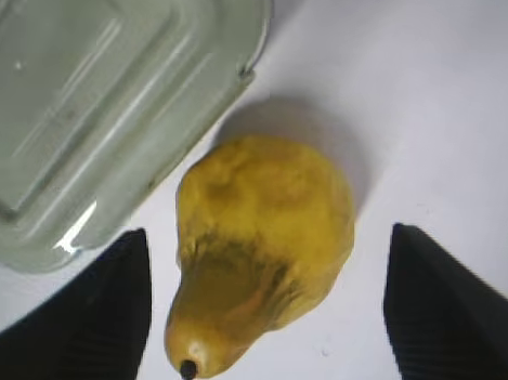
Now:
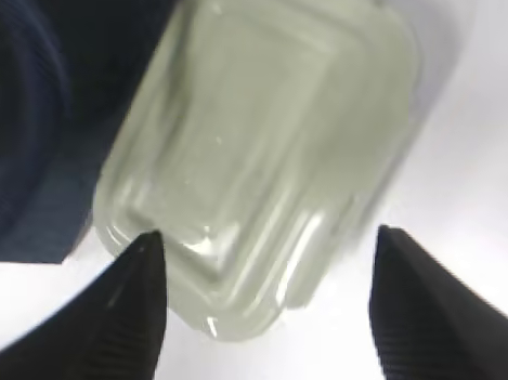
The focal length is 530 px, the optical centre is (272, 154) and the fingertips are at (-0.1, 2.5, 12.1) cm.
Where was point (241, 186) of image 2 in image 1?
[46, 125]
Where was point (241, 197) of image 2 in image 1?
[45, 138]
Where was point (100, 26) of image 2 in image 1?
out of view
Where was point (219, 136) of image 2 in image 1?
[19, 62]
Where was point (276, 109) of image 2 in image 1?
[99, 47]
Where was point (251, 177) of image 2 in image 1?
[61, 117]
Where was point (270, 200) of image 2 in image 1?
[82, 149]
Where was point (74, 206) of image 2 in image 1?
out of view
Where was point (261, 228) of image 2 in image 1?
[70, 175]
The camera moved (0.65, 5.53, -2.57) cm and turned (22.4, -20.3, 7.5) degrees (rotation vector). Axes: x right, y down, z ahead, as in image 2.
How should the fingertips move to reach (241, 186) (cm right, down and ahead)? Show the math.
In image 1: (46, 125)
Lens distortion: small
Without the rotation = (46, 125) rotated by (-22.4, 20.3, -7.5) degrees = (252, 352)
Shift in y = 352 - 186 = 166 px
Pixels from centre = 352 - 154 = 198 px
Depth = (focal length * move down - pixels from centre * move ahead) / shift = (530 * 5.53 - 198 * (-2.57)) / 166 = (2930.9 - (-508.86)) / 166 = 3439.76 / 166 = 20.7 cm
Right of the camera = (x - centre x) * depth / focal length = (241 - 272) * 20.7 / 530 = -1.2 cm
Down from the camera = (y - centre y) * depth / focal length = (186 - 154) * 20.7 / 530 = 1.2 cm
From the fingertips = (right, down, depth) - fingertips = (-1.2, 1.2, 20.7) - (-0.1, 2.5, 12.1) = (-1.1, -1.3, 8.6) cm
Between the fingers? no
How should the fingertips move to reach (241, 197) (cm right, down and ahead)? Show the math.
In image 1: (45, 138)
Lens distortion: small
Without the rotation = (45, 138) rotated by (-22.4, 20.3, -7.5) degrees = (252, 366)
Shift in y = 366 - 197 = 169 px
Pixels from centre = 366 - 154 = 212 px
Depth = (focal length * move down - pixels from centre * move ahead) / shift = (530 * 5.53 - 212 * (-2.57)) / 169 = (2930.9 - (-544.84)) / 169 = 3475.74 / 169 = 20.6 cm
Right of the camera = (x - centre x) * depth / focal length = (241 - 272) * 20.6 / 530 = -1.2 cm
Down from the camera = (y - centre y) * depth / focal length = (197 - 154) * 20.6 / 530 = 1.7 cm
From the fingertips = (right, down, depth) - fingertips = (-1.2, 1.7, 20.6) - (-0.1, 2.5, 12.1) = (-1.1, -0.8, 8.5) cm
Between the fingers? no
